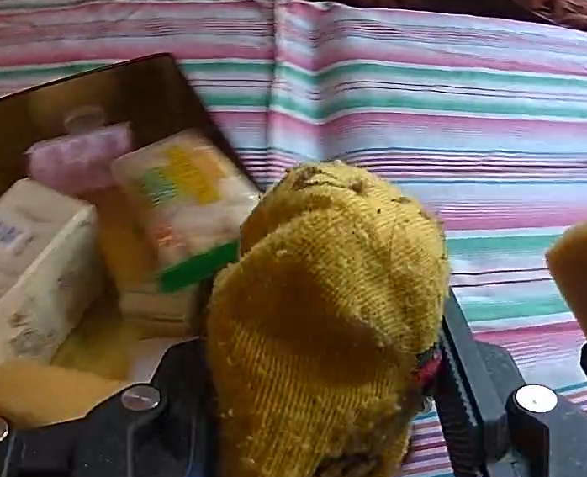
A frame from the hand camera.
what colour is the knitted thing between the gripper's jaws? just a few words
mustard yellow

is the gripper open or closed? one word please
closed

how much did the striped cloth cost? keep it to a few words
can't tell from the photo

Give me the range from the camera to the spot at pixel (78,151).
275 mm.

